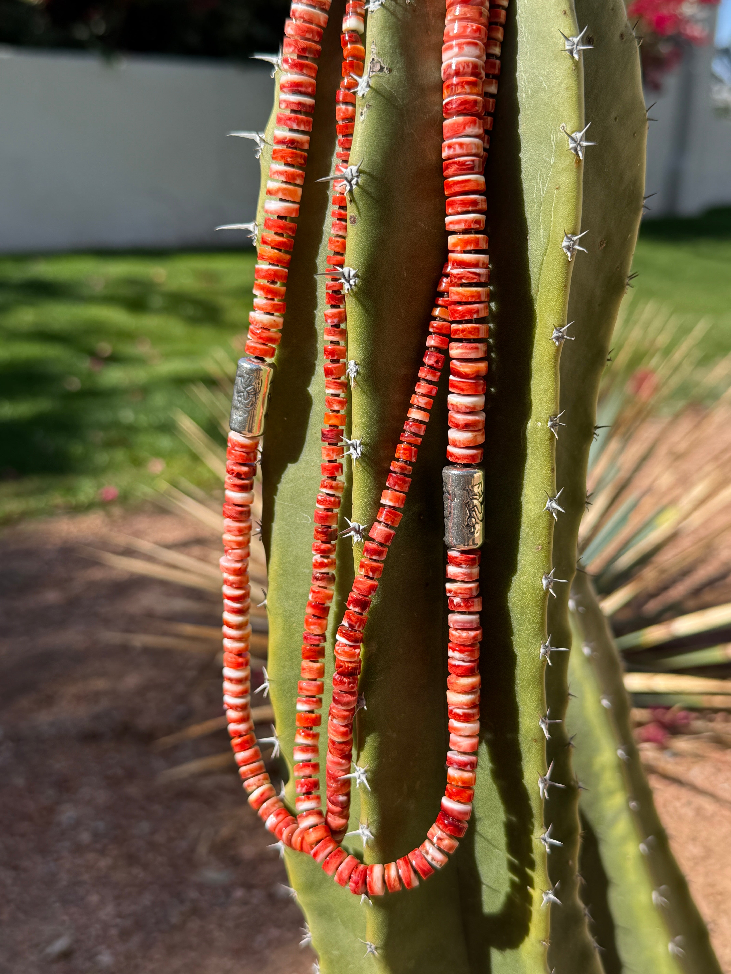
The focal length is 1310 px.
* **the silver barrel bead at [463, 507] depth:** 0.308 metres.
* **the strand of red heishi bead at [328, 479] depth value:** 0.328 metres.
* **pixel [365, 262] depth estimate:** 0.305 metres.
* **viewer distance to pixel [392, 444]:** 0.319 metres.
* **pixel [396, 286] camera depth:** 0.311 metres.
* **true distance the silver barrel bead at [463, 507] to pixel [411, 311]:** 0.049 metres.
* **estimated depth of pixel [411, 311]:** 0.315 metres.
